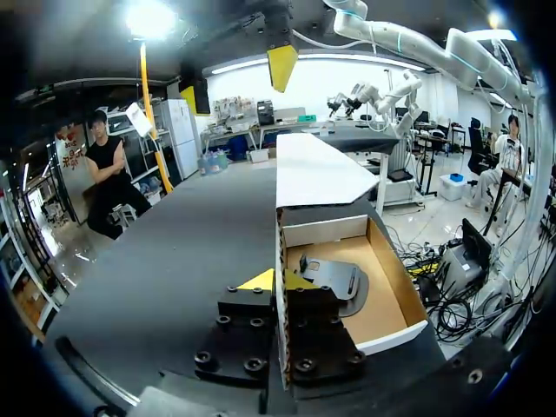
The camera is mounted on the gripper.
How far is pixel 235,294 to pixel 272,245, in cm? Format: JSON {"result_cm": 22}
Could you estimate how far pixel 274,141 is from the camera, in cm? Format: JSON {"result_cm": 434}
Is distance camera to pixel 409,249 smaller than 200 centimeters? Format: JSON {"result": true}
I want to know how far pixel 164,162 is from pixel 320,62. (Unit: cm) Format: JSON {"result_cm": 444}
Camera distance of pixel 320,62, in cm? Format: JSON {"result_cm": 360}
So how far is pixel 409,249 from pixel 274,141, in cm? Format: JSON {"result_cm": 391}
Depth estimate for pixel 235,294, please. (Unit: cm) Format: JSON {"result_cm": 8}
